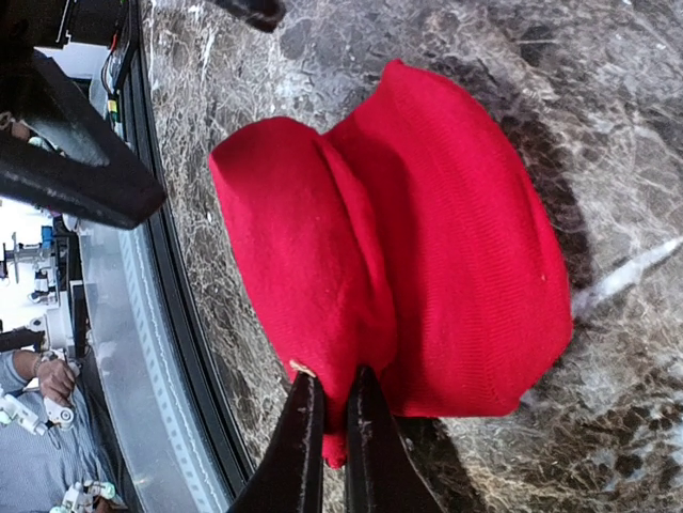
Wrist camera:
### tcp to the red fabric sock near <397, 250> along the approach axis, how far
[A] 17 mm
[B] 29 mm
A

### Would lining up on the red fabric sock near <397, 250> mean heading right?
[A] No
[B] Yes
B

